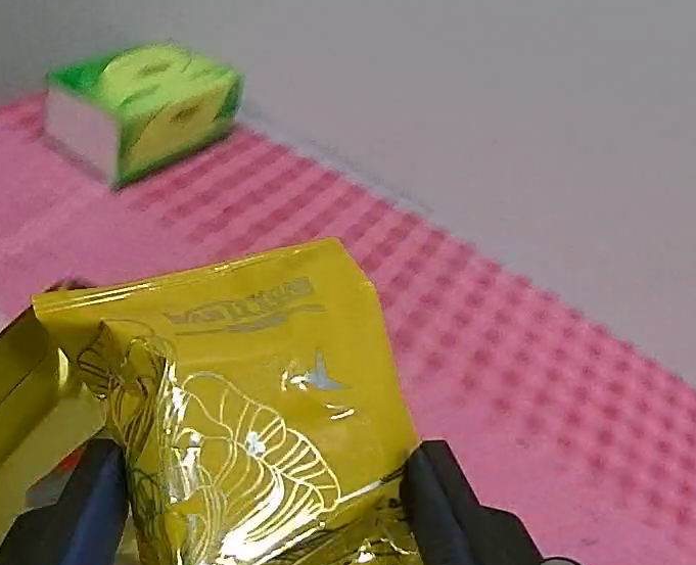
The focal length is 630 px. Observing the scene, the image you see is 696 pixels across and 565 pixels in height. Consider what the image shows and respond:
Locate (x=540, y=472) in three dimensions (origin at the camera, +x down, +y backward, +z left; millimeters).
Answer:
(113, -357, -118)

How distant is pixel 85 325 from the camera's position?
115 mm

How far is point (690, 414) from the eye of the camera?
436 millimetres

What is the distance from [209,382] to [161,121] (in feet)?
1.21

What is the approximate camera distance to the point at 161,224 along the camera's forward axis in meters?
0.42

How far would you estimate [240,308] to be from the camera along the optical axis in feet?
0.42

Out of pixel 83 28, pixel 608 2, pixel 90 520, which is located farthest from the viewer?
pixel 83 28

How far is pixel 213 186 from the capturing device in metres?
0.47

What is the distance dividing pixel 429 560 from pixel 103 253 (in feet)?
1.13

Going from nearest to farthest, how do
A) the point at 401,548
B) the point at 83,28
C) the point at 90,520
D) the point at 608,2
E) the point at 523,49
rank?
the point at 90,520
the point at 401,548
the point at 608,2
the point at 523,49
the point at 83,28

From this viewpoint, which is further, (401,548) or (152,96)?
(152,96)

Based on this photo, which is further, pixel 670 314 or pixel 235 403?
pixel 670 314

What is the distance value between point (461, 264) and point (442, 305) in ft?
0.19

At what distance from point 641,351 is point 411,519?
437mm

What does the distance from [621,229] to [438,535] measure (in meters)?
0.41

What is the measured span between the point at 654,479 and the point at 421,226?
0.881ft

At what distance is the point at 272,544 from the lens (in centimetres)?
10.2

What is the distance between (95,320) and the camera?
115 millimetres

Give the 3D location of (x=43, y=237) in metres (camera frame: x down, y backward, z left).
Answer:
(-0.030, -0.382, 0.199)

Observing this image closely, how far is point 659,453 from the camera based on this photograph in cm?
39.7

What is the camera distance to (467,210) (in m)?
0.51

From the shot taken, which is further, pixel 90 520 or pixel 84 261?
pixel 84 261

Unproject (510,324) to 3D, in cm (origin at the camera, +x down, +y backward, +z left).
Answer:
(3.0, -45.2, -11.9)
